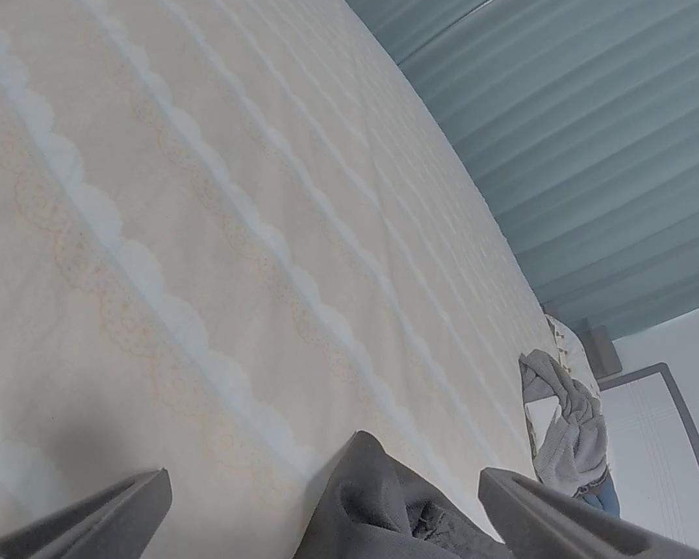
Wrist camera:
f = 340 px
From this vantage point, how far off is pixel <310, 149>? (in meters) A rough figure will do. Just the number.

0.26

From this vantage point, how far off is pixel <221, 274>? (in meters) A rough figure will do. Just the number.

0.15

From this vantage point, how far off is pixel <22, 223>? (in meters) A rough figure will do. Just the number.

0.08

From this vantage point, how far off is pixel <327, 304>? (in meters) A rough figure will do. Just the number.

0.20

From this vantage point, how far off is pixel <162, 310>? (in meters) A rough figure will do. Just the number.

0.12

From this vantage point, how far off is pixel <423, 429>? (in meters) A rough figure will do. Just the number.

0.22

